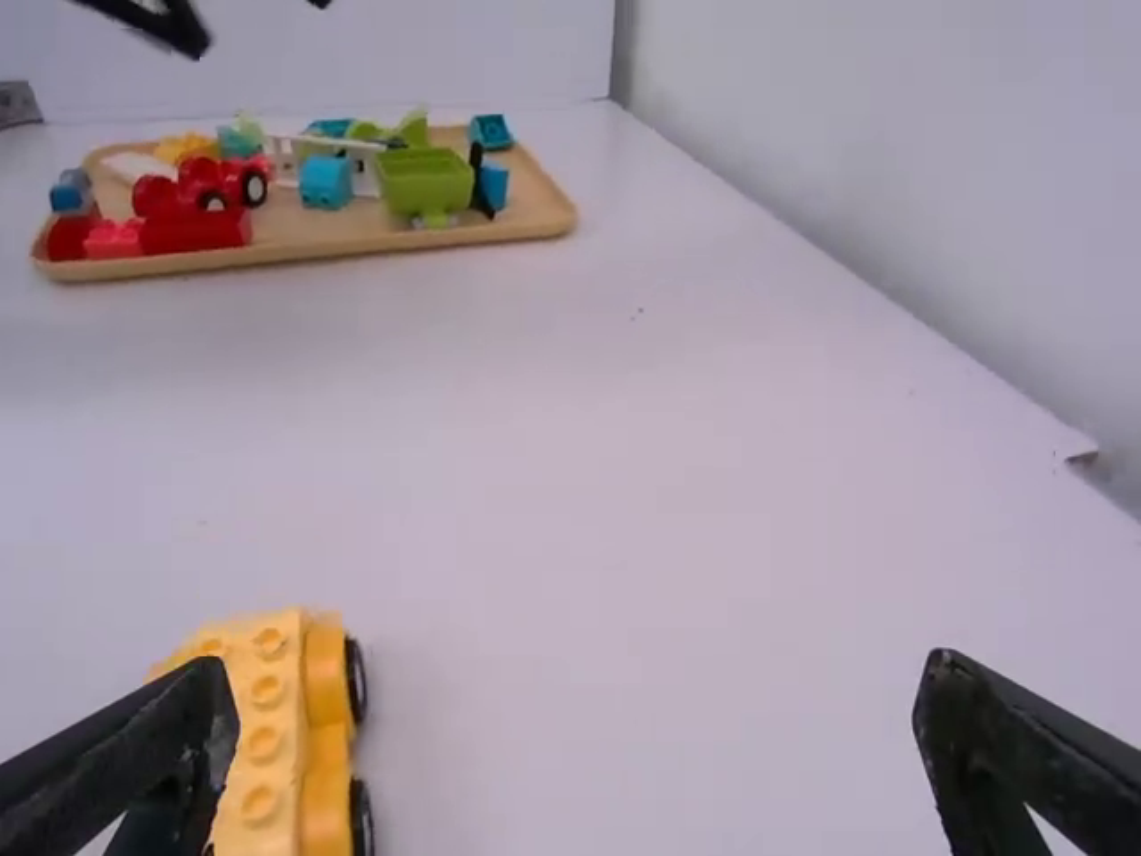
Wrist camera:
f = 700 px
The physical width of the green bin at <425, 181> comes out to 6.6 cm.
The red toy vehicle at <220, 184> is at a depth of 51.8 cm.
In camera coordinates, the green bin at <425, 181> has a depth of 49.4 cm.
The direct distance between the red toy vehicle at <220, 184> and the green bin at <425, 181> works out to 16.0 cm.
